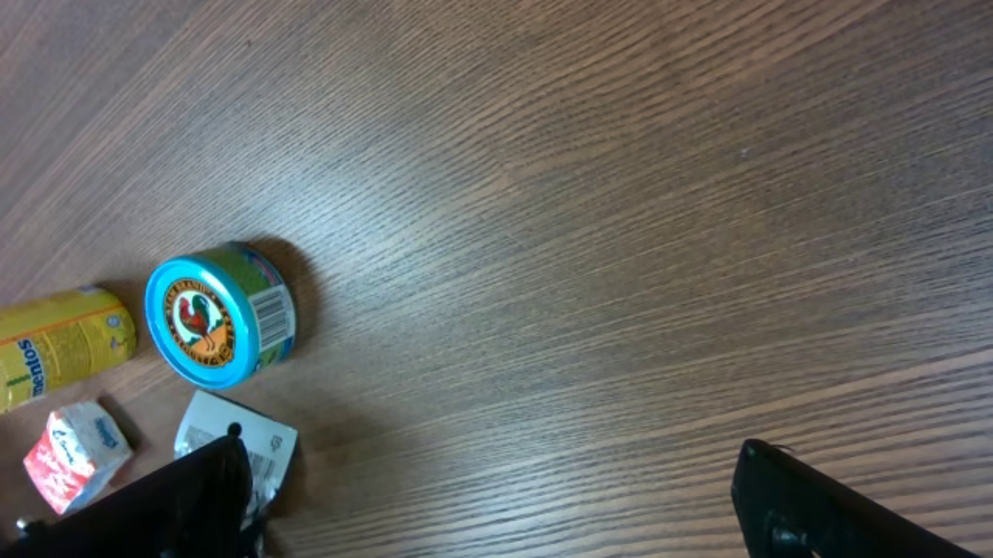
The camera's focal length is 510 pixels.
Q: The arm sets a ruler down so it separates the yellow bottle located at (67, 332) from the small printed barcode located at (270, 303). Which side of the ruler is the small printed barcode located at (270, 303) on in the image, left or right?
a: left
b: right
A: b
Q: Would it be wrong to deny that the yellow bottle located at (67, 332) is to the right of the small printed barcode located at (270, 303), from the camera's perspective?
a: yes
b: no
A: b
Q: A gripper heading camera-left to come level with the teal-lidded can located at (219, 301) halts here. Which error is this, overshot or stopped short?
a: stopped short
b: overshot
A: a
